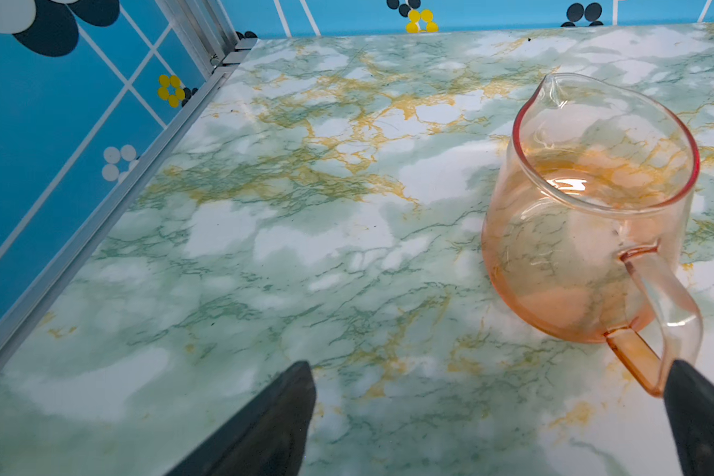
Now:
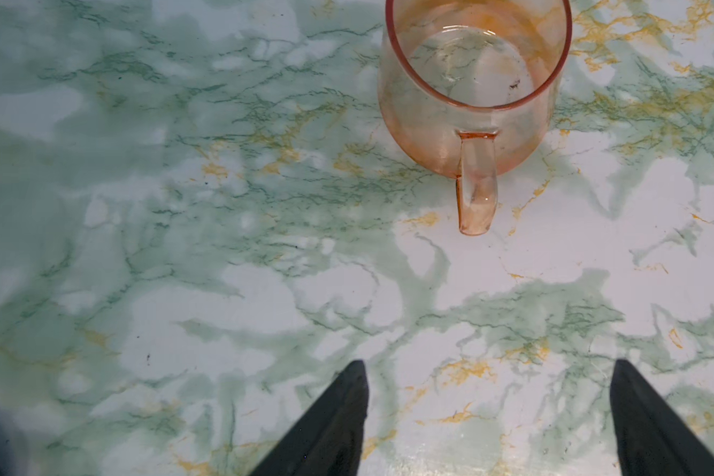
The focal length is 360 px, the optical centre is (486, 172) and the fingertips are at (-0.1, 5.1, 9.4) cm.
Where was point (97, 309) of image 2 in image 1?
out of view
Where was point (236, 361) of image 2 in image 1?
out of view
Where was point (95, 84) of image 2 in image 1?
[185, 337]
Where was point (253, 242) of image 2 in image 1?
out of view
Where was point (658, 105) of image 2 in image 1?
out of view
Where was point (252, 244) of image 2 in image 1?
out of view
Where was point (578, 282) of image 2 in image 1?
out of view
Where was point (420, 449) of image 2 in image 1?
out of view
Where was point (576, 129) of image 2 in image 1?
[698, 260]
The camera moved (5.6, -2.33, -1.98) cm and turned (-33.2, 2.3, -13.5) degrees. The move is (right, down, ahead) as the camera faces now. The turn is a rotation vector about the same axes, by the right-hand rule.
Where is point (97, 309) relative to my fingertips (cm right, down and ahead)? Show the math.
Match in image 1: out of view, so can't triangulate
Depth ≈ 18.5 cm
Right of the camera ≈ -20.1 cm
Down from the camera ≈ 6.6 cm
Offset = (right, down, depth) - fingertips = (-20.1, 6.6, 18.5) - (-0.1, 5.1, 9.4) = (-20.0, 1.5, 9.1) cm
If I closed now, would that point be between the fingertips? no
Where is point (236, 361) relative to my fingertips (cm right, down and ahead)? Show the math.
Match in image 1: out of view, so can't triangulate
Depth ≈ 19.0 cm
Right of the camera ≈ -13.3 cm
Down from the camera ≈ 9.4 cm
Offset = (right, down, depth) - fingertips = (-13.3, 9.4, 19.0) - (-0.1, 5.1, 9.4) = (-13.2, 4.3, 9.6) cm
If I closed now, would that point be between the fingertips? no
